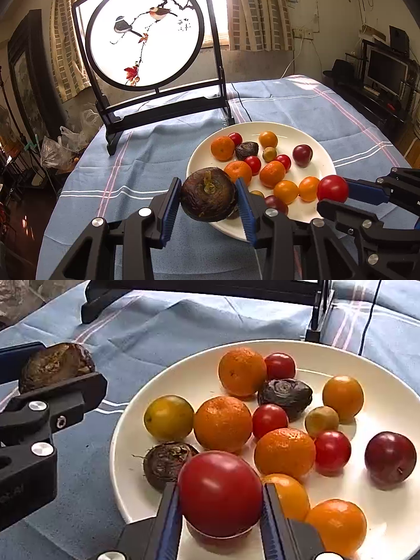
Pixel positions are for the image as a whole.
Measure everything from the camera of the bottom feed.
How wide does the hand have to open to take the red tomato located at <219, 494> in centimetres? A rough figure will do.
3
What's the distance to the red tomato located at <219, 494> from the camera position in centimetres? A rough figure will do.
11
